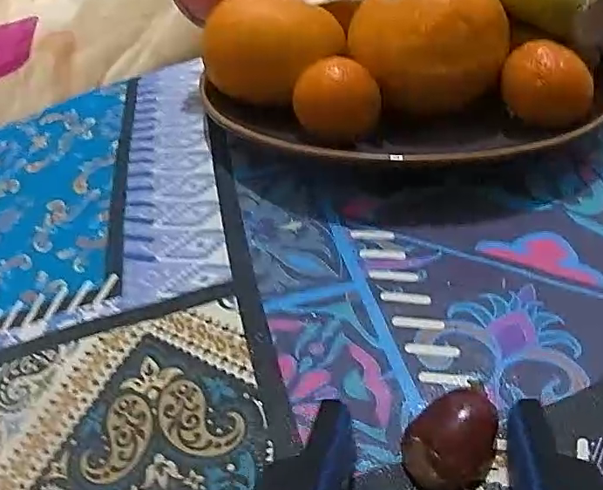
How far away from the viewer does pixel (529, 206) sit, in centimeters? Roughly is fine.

18 cm

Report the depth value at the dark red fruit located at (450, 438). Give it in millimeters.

110 mm

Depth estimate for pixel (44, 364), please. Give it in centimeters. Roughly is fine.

16 cm

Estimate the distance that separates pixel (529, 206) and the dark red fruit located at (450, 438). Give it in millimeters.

101 mm

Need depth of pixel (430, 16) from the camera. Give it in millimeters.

177 mm

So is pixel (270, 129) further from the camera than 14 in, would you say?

No

